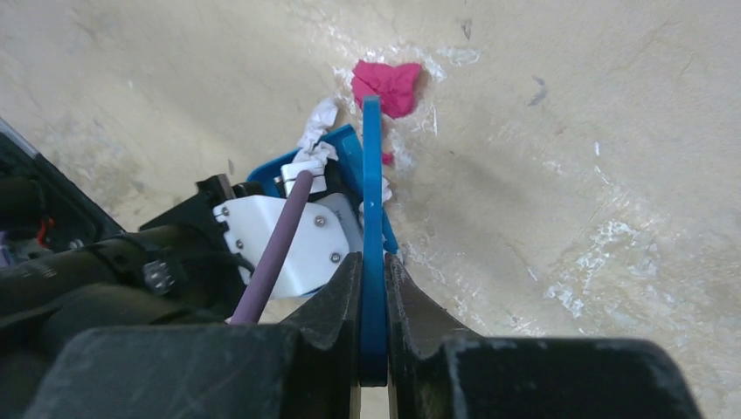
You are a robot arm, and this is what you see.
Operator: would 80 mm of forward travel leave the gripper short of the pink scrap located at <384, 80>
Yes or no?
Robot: Yes.
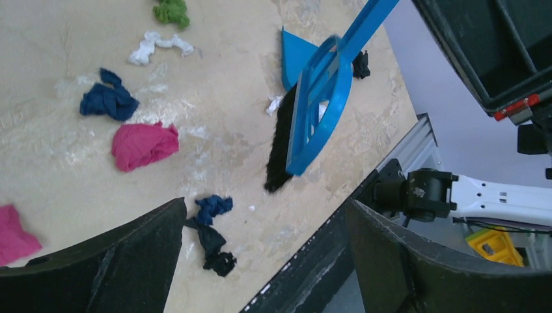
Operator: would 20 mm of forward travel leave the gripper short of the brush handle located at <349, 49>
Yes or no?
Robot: Yes.
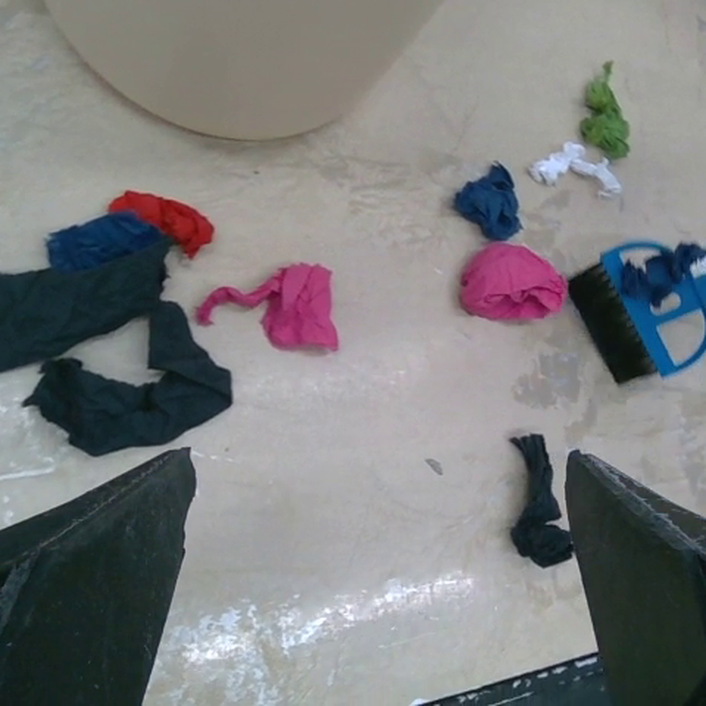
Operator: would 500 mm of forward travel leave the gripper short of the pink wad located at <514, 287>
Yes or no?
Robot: No.
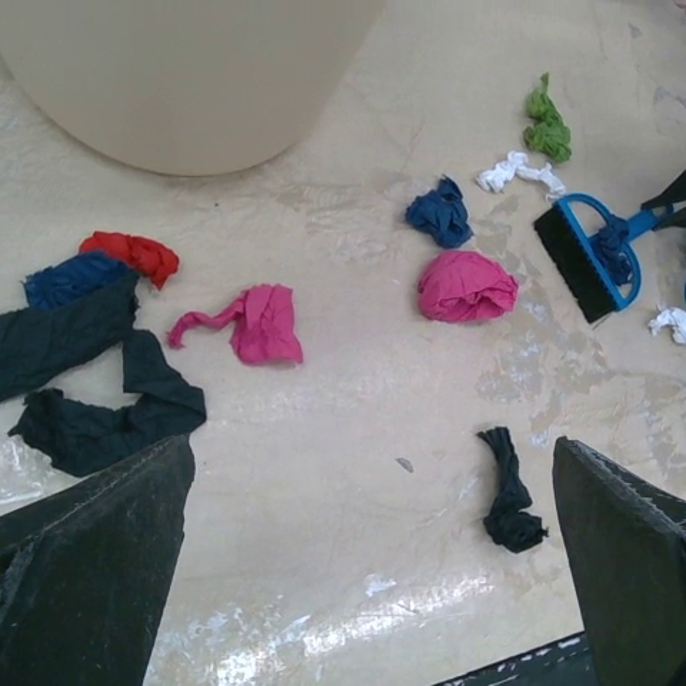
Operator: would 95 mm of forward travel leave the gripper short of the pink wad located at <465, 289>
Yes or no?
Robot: Yes.
